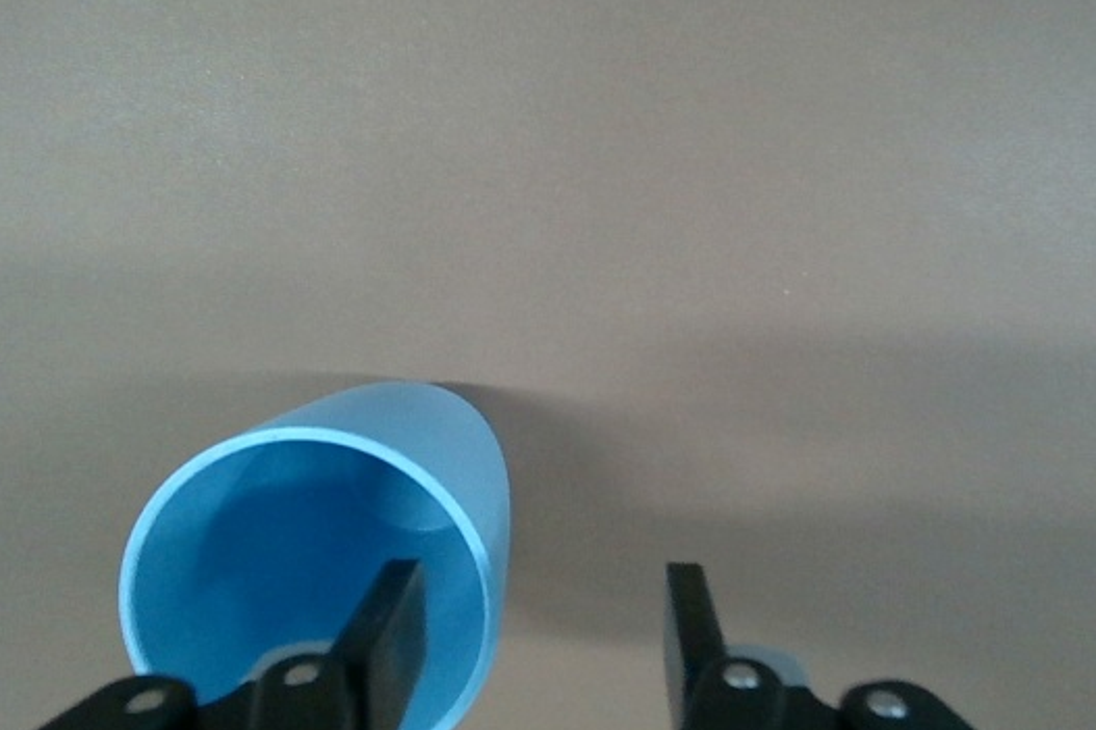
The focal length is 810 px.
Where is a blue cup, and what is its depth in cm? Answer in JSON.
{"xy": [256, 550], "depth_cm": 21.7}
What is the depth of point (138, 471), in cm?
27.2
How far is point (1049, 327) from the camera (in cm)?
26.4
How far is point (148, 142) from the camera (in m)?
0.26
